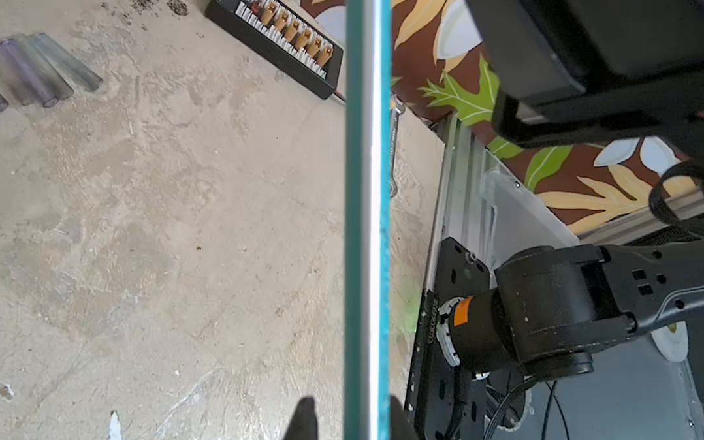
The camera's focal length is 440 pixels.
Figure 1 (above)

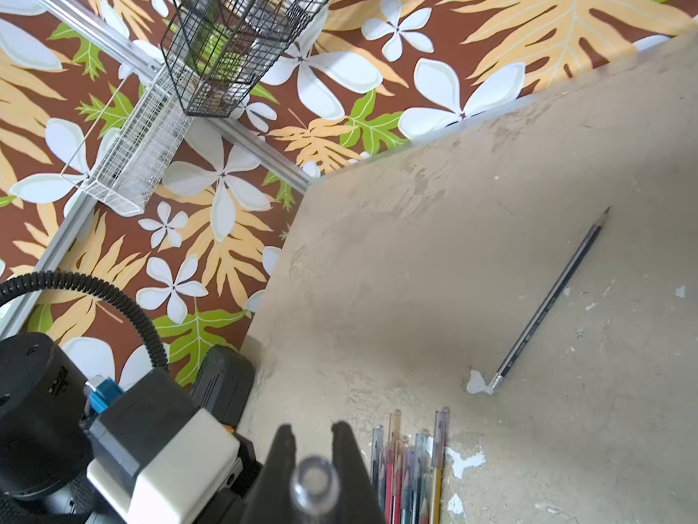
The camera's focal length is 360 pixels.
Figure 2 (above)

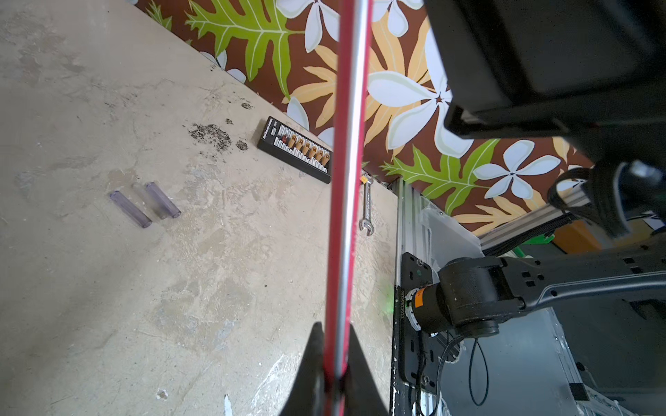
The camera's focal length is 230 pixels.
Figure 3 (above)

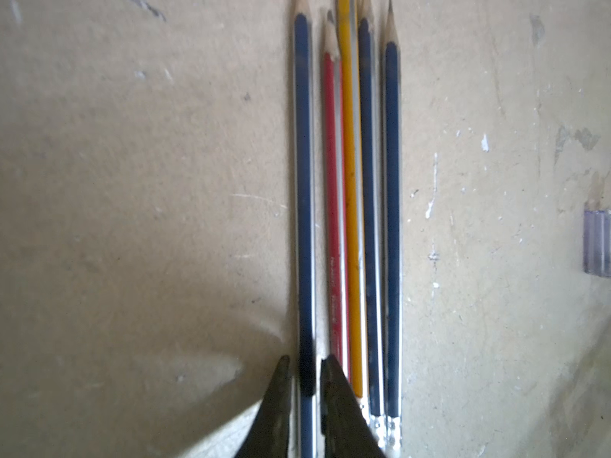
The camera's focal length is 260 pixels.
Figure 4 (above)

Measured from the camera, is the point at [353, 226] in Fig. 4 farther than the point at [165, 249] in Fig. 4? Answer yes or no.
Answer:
Yes
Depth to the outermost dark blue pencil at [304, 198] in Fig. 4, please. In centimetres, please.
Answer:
Roughly 9.6 centimetres
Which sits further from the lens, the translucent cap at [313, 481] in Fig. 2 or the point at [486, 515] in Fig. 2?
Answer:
The point at [486, 515] in Fig. 2
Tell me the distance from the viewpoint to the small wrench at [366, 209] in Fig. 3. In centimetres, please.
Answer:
Roughly 46.1 centimetres
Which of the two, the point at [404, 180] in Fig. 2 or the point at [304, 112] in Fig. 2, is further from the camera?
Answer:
The point at [304, 112] in Fig. 2
